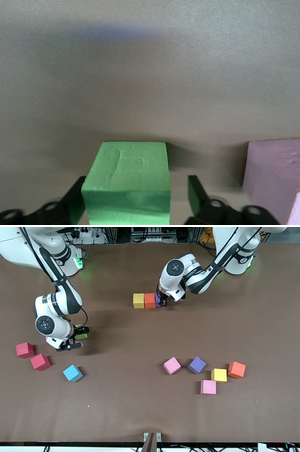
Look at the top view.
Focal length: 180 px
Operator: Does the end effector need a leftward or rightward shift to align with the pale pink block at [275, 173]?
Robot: Easy: right.
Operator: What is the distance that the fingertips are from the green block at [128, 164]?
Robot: 0.04 meters in a straight line.
